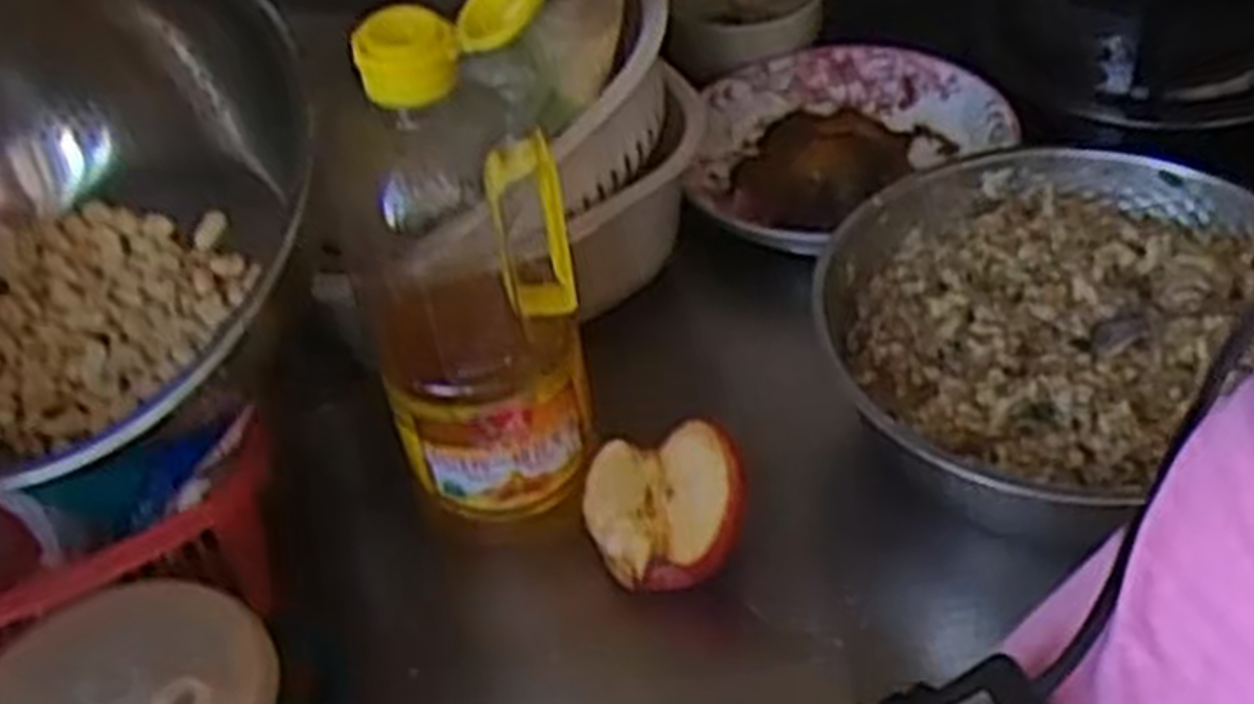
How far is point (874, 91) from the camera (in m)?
0.781
